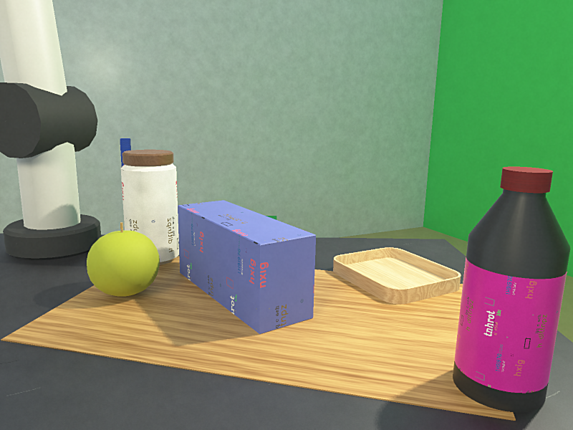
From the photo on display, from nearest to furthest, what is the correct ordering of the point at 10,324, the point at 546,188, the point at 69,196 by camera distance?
the point at 546,188
the point at 10,324
the point at 69,196

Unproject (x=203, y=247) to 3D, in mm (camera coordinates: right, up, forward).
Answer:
(-88, -35, 492)

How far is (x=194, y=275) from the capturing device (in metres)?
0.523

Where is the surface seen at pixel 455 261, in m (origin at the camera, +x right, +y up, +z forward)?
(0.226, -0.063, 0.624)

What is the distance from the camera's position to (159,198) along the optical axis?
22.15 inches

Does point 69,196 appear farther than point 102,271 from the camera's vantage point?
Yes

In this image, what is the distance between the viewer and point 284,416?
30.7 cm

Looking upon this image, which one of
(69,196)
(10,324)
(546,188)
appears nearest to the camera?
(546,188)

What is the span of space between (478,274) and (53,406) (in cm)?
30.0

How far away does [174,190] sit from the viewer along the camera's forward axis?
0.581m

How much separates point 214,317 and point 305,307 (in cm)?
8.8

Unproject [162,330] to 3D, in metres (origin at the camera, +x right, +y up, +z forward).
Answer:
(-0.111, -0.104, 0.418)

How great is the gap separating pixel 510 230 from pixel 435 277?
265 millimetres

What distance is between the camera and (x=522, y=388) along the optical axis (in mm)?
310

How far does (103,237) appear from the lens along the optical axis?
477 millimetres

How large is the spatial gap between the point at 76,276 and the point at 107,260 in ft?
0.378

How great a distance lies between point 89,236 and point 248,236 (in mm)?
316

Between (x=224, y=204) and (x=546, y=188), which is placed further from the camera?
(x=224, y=204)

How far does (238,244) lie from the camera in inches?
16.78

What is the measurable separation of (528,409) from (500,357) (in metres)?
0.043

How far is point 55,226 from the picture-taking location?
61.6cm

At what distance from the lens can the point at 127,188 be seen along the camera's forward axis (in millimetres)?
560

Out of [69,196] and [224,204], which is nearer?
[224,204]
